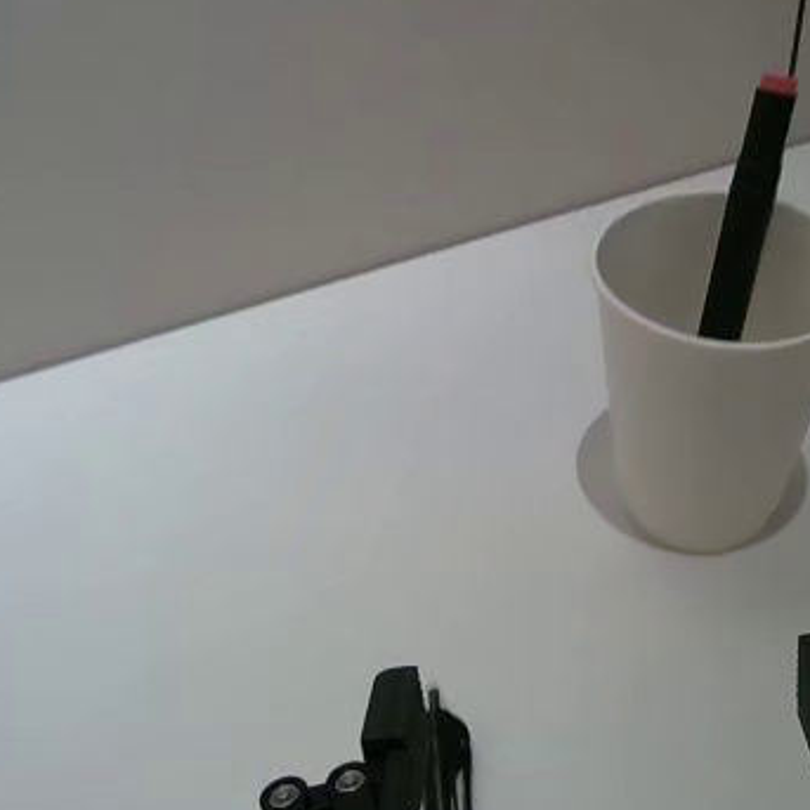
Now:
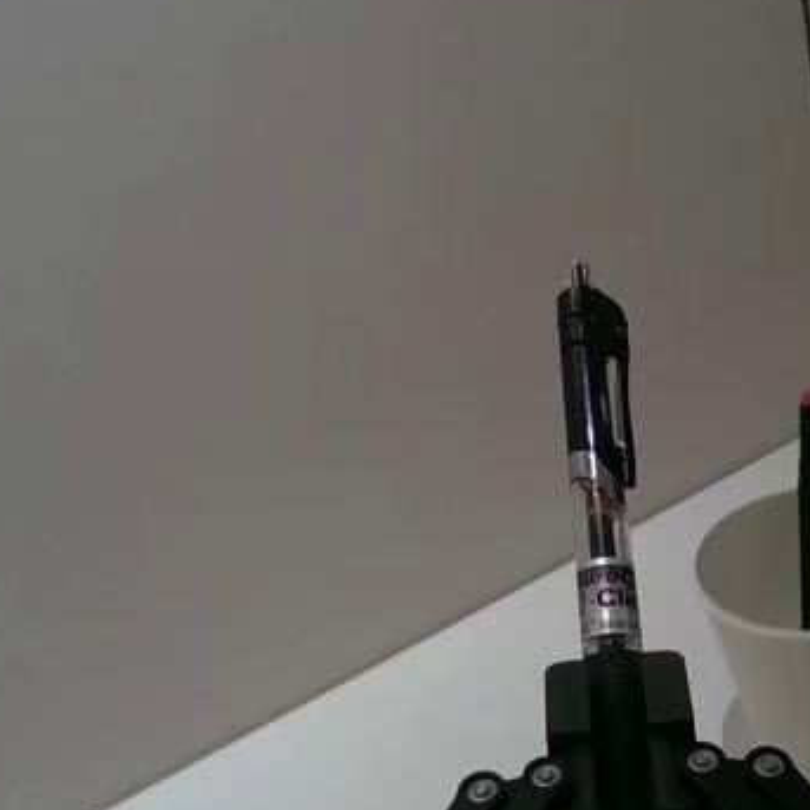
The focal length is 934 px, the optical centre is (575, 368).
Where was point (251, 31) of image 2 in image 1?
out of view
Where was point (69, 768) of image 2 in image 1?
out of view
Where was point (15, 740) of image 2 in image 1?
out of view
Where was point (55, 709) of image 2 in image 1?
out of view
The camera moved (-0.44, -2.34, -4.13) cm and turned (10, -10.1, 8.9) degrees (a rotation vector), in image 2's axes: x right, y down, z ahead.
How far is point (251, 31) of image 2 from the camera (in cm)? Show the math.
Same point in image 1: out of view, so can't triangulate
Estimated depth ≈ 42.2 cm
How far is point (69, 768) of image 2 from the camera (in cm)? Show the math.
Same point in image 1: out of view, so can't triangulate
Estimated depth ≈ 47.2 cm
